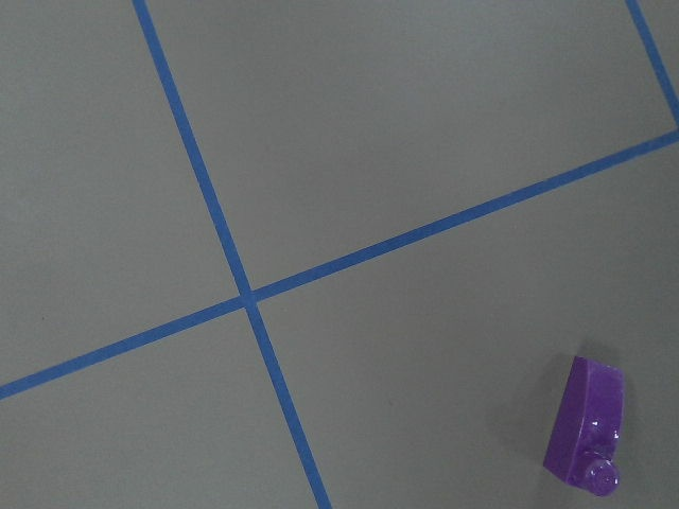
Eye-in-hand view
So how far away from us is the spot at pixel (423, 107) in this picture?
[A] 0.41 metres
[B] 0.82 metres
[C] 1.62 metres
[A] 0.41 metres
So how far away from us is the spot at pixel (384, 231) in this picture?
[A] 0.41 metres
[B] 0.71 metres
[A] 0.41 metres
So how far away from us is the spot at pixel (92, 404) in this picture?
[A] 0.20 metres
[B] 0.76 metres
[C] 0.39 metres
[D] 1.48 metres
[C] 0.39 metres
So how far away from us is the spot at pixel (345, 422) in this picture?
[A] 0.68 metres
[B] 0.40 metres
[B] 0.40 metres
So how far away from us is the spot at pixel (296, 210) in this picture?
[A] 0.40 metres
[B] 0.27 metres
[A] 0.40 metres
